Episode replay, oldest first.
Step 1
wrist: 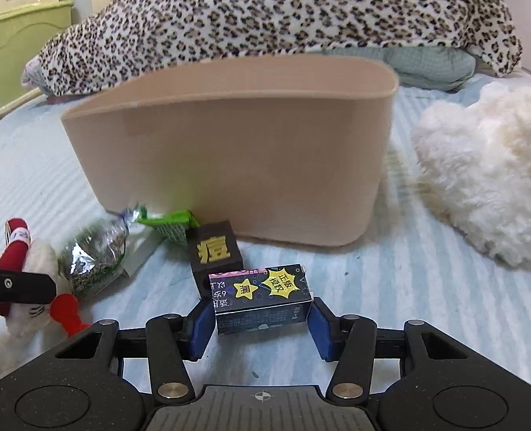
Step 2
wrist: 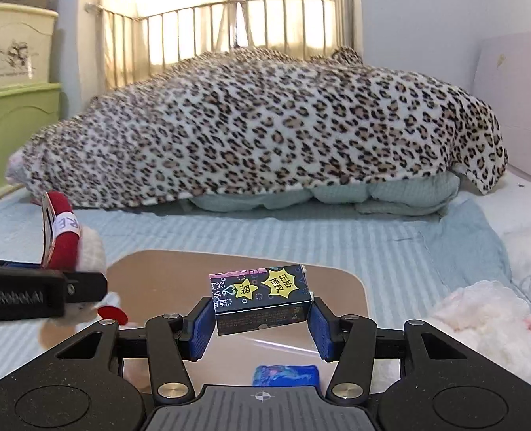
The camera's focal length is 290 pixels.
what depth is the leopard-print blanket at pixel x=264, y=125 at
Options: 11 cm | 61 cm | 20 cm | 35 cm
61 cm
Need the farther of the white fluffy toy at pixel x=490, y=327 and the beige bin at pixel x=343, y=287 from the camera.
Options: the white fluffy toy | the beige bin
the beige bin
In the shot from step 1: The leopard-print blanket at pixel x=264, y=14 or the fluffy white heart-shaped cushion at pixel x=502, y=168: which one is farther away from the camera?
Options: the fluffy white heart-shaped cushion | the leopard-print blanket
the leopard-print blanket
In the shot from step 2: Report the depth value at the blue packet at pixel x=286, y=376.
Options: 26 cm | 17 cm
26 cm
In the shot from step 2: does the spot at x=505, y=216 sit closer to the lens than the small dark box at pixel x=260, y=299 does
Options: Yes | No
No
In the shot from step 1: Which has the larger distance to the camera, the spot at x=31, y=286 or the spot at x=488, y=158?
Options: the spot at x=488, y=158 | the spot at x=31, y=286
the spot at x=488, y=158
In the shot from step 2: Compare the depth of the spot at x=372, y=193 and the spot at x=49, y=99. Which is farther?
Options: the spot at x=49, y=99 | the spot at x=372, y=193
the spot at x=49, y=99
